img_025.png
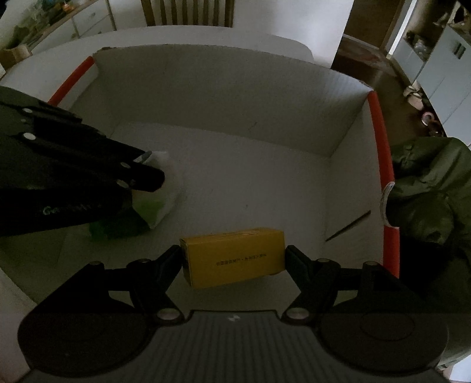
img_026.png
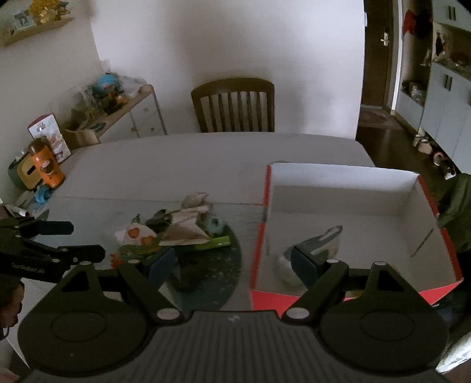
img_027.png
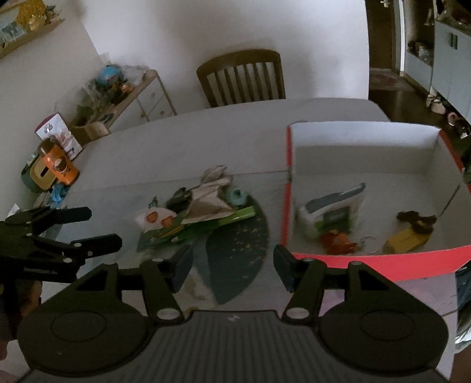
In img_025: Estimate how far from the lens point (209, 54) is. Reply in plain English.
In camera coordinates, point (209, 54) has a depth of 15.5 centimetres.
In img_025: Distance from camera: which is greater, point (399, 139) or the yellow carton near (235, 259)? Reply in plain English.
Given point (399, 139) and the yellow carton near (235, 259), the farther one from the lens is point (399, 139).
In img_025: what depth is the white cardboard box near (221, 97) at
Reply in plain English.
The white cardboard box near (221, 97) lies at roughly 19.3 centimetres from the camera.
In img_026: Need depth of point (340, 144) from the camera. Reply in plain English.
From where the picture was taken, point (340, 144) is about 54.7 centimetres away.
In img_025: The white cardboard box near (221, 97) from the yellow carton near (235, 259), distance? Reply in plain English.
The Euclidean distance from the white cardboard box near (221, 97) to the yellow carton near (235, 259) measures 15.1 centimetres.
